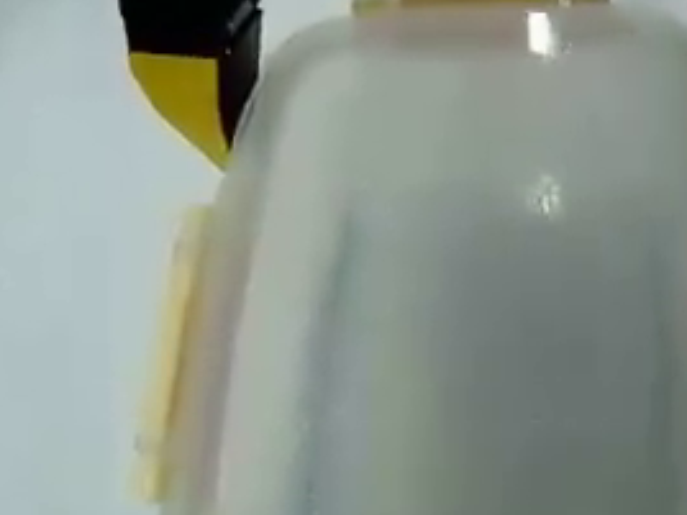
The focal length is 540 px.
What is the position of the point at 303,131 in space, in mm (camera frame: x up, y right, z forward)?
(36, -12, 155)

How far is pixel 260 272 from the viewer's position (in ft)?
0.478

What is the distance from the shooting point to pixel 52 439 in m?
0.204

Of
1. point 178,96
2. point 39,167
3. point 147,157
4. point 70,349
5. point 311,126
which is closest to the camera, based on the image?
point 178,96

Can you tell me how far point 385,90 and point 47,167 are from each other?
224mm

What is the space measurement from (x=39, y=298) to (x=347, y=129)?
18.2cm

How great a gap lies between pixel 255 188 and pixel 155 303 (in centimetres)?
8.2

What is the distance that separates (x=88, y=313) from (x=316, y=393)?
0.452 feet

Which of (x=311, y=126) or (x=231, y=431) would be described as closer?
(x=231, y=431)

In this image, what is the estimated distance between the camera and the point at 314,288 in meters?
0.142

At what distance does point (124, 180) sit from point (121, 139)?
0.029 meters

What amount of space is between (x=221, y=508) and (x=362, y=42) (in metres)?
0.134

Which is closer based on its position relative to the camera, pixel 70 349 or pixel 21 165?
pixel 70 349

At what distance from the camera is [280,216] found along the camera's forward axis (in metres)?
0.149

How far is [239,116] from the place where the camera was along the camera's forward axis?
0.441 feet

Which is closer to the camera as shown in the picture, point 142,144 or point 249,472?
point 249,472

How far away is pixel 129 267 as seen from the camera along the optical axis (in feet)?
0.716

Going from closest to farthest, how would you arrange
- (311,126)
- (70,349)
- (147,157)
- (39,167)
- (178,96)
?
(178,96) → (311,126) → (70,349) → (147,157) → (39,167)

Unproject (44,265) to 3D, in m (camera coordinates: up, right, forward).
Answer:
(0.002, -0.153, 0.246)

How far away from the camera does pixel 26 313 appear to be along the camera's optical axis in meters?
0.239

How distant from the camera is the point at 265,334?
5.51 inches

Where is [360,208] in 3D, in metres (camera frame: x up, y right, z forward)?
(0.013, 0.004, 0.146)

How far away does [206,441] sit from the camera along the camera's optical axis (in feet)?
0.425
